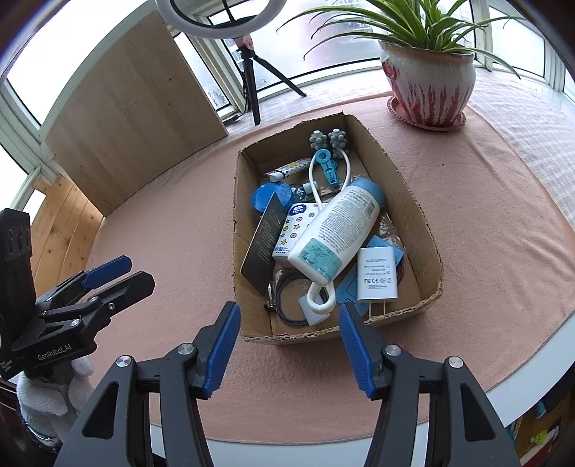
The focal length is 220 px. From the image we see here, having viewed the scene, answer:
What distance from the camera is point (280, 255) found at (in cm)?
22.2

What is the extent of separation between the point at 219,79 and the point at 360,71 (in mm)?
387

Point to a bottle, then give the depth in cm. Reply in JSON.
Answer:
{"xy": [336, 231], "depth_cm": 17.2}

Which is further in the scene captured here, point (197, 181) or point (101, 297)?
point (197, 181)

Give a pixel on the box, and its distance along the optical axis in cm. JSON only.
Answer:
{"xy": [427, 236], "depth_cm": 15.5}

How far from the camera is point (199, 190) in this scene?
15.59 inches

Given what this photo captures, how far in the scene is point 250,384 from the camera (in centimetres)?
20.5

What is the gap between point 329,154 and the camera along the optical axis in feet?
0.87

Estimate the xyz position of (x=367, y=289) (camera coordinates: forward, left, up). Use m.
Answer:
(0.175, -0.066, -0.033)

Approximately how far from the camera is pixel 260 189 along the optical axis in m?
0.27

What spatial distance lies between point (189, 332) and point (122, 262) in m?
0.13

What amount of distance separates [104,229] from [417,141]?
87.5 cm

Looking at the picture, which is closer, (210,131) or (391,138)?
(391,138)

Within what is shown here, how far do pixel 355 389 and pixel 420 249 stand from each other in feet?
0.46

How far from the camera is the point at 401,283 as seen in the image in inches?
7.64

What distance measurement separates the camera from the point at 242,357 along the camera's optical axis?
222 millimetres

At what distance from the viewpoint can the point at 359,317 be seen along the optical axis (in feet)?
0.33

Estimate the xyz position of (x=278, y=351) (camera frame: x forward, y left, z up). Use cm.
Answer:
(21.3, 1.0, -10.6)
